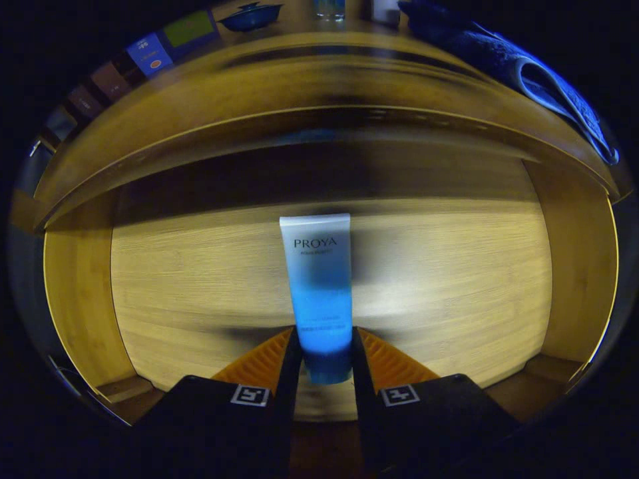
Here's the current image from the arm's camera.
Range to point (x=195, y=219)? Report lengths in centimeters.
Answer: 16.9cm
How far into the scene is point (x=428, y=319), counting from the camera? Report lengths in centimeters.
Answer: 14.6cm
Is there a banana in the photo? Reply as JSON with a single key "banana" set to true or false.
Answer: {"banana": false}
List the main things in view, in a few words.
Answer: PROYA tube, wooden compartment, gripper jaws, blue cloth, small boxes, blue dish
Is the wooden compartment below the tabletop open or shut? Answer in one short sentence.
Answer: It is open.
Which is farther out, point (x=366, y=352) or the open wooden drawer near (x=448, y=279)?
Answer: the open wooden drawer near (x=448, y=279)
